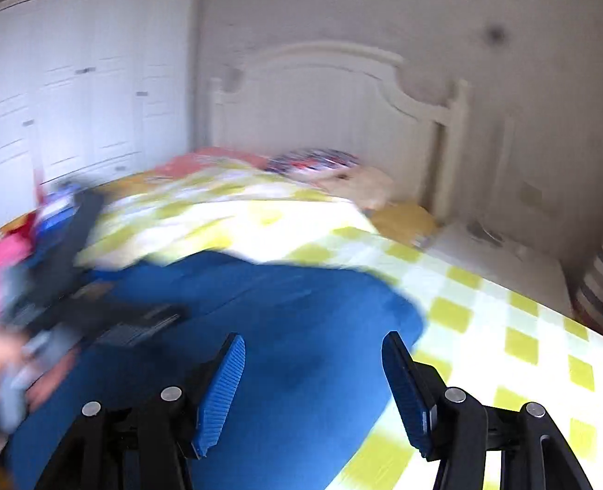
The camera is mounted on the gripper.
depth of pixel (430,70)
Depth: 90.6 centimeters.
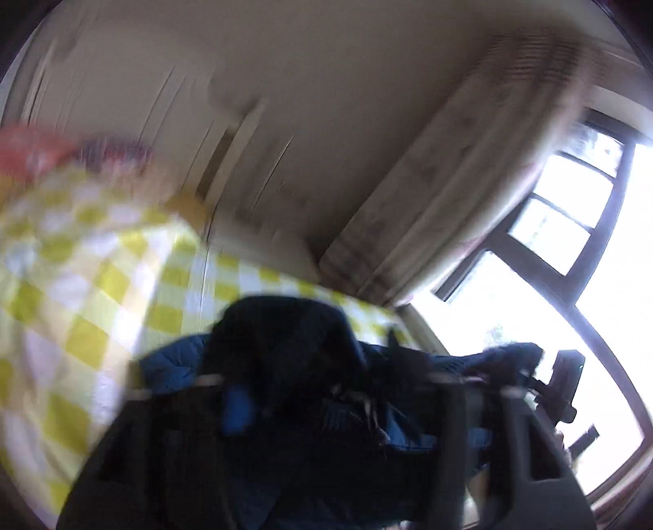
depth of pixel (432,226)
Depth: 93.7 centimeters.
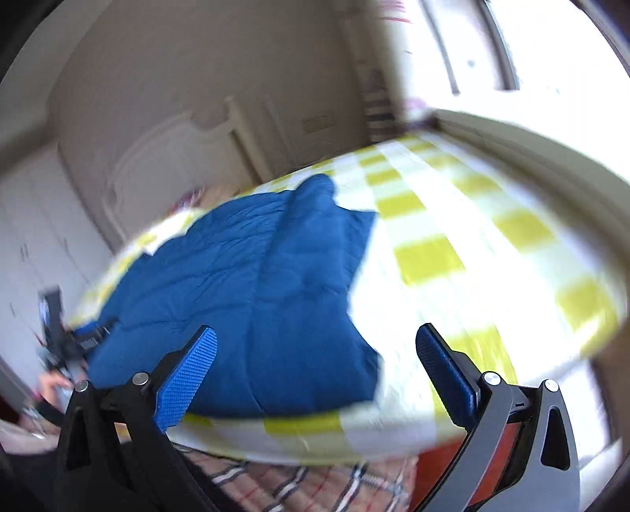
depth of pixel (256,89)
Depth: 104.5 centimeters.
